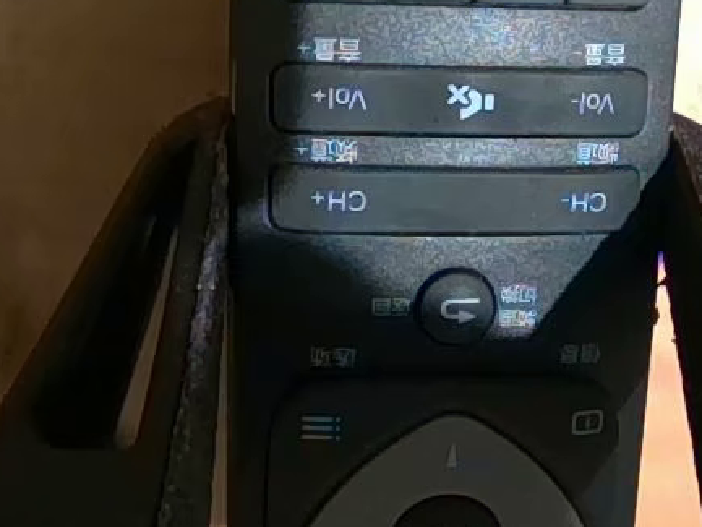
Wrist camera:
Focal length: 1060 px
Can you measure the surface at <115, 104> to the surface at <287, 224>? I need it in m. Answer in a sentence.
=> The 3D distance between the surface at <115, 104> and the surface at <287, 224> comes to 0.088 m.
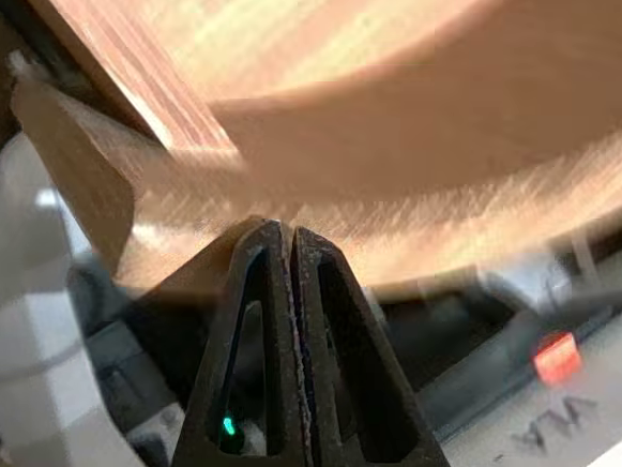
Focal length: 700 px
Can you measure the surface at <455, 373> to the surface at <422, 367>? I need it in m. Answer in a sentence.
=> The 3D distance between the surface at <455, 373> and the surface at <422, 367> comes to 0.048 m.
